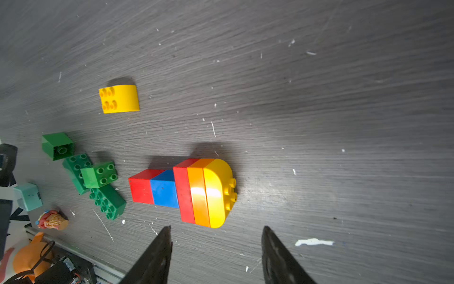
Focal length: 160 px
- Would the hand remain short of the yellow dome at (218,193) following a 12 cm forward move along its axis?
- no
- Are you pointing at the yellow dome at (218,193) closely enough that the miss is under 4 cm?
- yes
